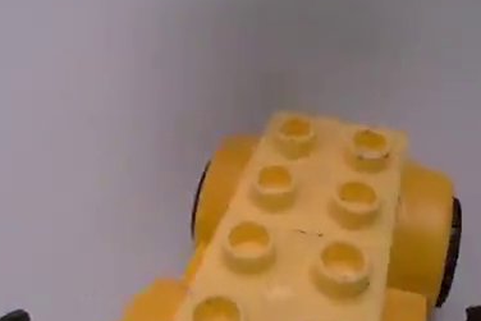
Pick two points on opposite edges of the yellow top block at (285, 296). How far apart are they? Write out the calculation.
Actual size ≈ 3.1 cm
Edge pixels: (192, 283), (382, 310)
Size in pixels = √((382 − 192)² + (310 − 283)²) = 192 px
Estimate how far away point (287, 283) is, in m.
0.084
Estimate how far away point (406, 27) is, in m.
0.239
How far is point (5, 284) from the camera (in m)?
0.133
